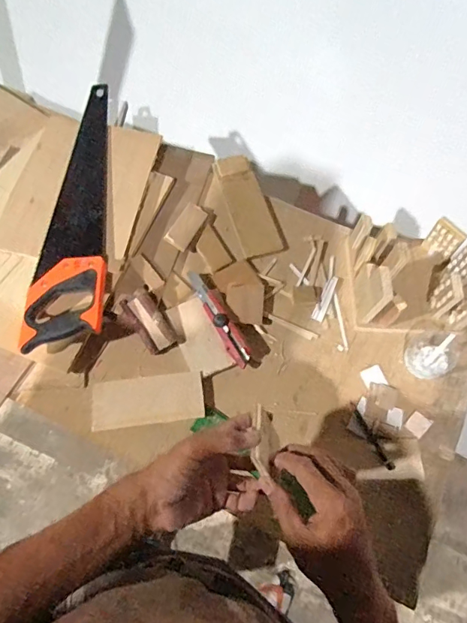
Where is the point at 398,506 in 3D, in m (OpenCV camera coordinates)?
(0.234, 0.276, 0.608)

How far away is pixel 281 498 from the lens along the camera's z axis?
0.409 metres

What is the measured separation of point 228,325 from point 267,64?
71.2 centimetres

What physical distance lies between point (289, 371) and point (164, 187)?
0.391 meters

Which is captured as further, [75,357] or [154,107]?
[154,107]

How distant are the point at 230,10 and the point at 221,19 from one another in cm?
2.7

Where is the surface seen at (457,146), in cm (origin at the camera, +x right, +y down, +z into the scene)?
(53.5, -39.3, 102.2)

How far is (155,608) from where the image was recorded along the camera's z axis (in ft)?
1.085

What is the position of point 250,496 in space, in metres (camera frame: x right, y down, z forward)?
(0.017, 0.186, 0.430)

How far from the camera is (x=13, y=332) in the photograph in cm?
65.3

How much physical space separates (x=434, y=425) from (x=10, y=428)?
122.4 centimetres

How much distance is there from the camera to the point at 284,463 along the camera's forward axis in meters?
0.420

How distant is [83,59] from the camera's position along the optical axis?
1101 millimetres

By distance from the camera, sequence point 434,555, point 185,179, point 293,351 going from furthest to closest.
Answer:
point 434,555, point 185,179, point 293,351

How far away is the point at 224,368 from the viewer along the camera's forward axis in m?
0.662

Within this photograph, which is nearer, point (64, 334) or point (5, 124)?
point (64, 334)

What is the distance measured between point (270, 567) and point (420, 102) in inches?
50.53

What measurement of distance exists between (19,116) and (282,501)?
80.9 cm

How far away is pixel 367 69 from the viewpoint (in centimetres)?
98.6

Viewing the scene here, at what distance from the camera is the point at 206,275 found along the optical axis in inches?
29.04

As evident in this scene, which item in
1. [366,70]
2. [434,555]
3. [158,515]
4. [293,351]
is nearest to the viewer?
[158,515]

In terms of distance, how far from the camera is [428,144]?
3.415 feet

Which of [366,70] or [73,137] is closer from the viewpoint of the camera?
[73,137]
